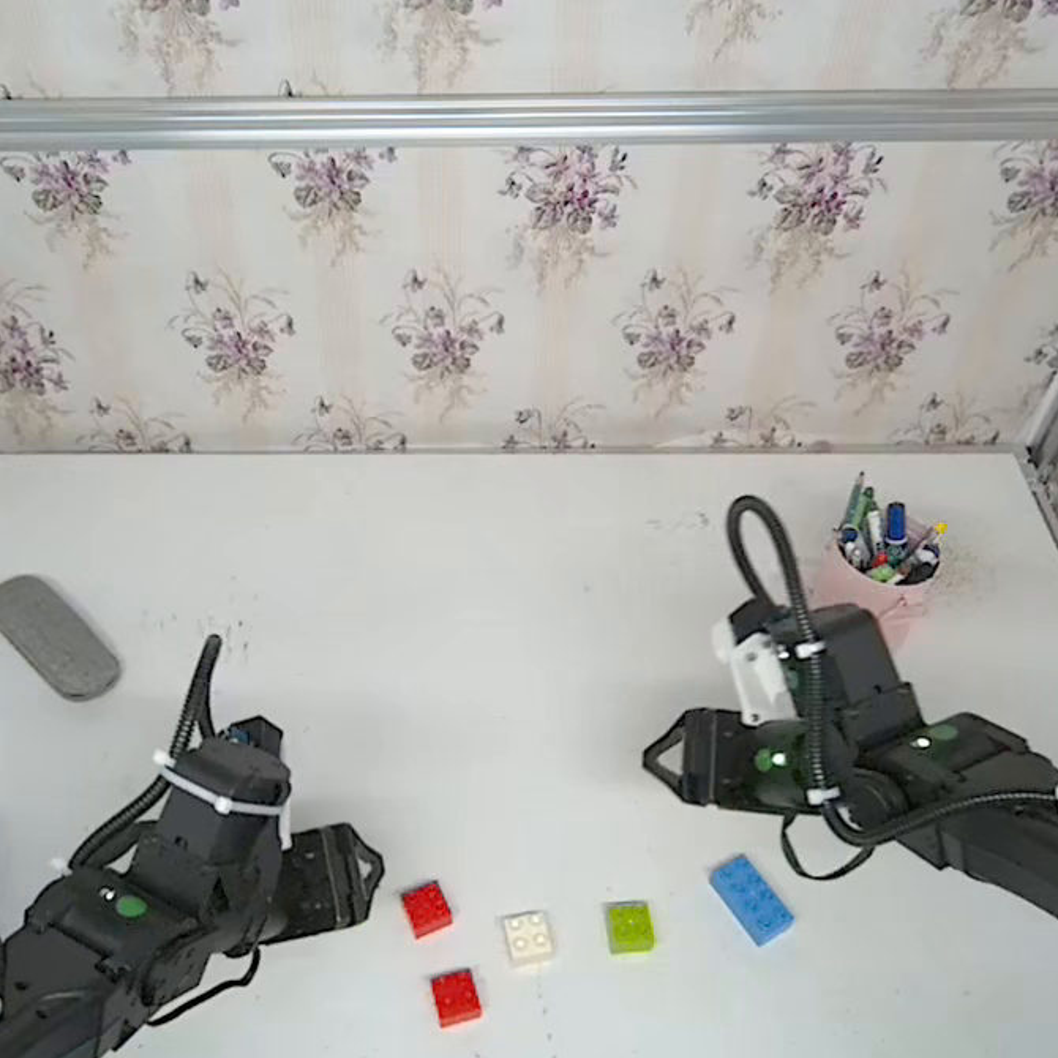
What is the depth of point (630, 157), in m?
1.031
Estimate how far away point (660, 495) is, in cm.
122.4
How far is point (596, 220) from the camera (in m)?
1.071
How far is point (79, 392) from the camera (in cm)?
119.5
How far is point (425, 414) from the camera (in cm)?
121.9
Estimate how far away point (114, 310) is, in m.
1.129
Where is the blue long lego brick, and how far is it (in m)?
(761, 911), 0.895 m
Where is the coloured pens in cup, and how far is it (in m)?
(875, 537), 1.026 m
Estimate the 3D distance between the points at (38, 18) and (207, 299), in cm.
28.1
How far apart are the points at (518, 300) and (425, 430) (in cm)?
18.0
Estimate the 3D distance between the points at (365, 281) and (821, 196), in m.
0.431
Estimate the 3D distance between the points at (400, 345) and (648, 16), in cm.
38.3
